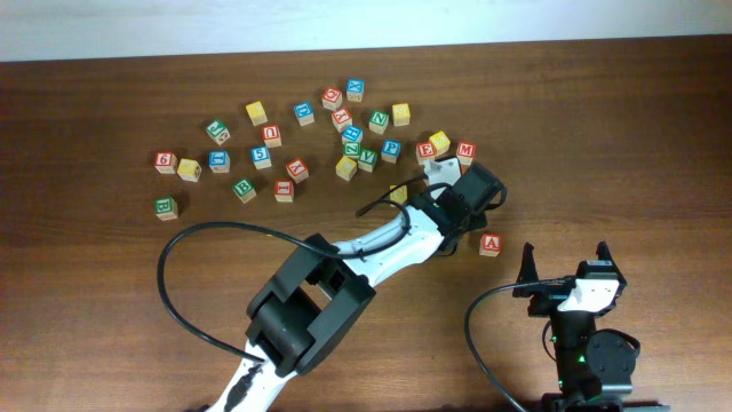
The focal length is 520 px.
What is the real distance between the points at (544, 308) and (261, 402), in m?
0.398
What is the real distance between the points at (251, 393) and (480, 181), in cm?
40.1
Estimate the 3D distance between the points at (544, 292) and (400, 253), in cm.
23.9
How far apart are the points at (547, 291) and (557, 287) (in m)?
0.015
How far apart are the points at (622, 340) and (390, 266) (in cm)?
28.9
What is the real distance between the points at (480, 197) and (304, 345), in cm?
34.7
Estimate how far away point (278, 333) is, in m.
0.534
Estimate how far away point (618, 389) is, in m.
0.585
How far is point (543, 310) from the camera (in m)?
0.734
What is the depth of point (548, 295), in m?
0.702
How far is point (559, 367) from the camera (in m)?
0.685
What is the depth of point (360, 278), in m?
0.525
